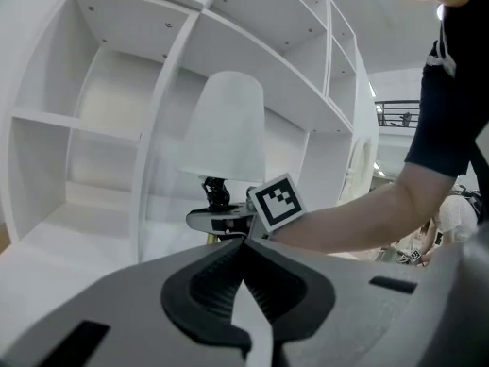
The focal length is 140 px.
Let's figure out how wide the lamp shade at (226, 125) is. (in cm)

Just about 11.4 centimeters.

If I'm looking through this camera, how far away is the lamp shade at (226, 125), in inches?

7.4 inches.

